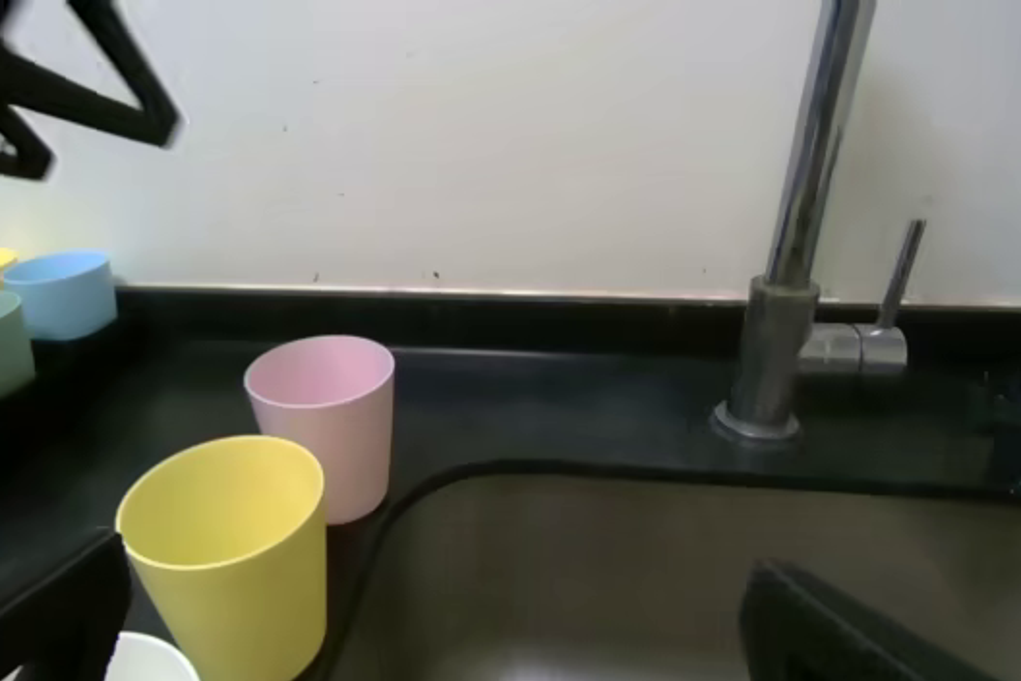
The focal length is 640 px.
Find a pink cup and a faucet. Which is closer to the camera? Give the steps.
Pink cup: pixel (325, 424), depth ≈ 29.9 cm
Faucet: pixel (805, 233), depth ≈ 35.6 cm
Depths: 29.9 < 35.6
Answer: pink cup
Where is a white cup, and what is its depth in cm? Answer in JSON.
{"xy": [151, 670], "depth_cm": 25.1}
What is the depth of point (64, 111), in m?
0.20
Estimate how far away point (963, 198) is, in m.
0.44
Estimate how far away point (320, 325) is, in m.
0.53
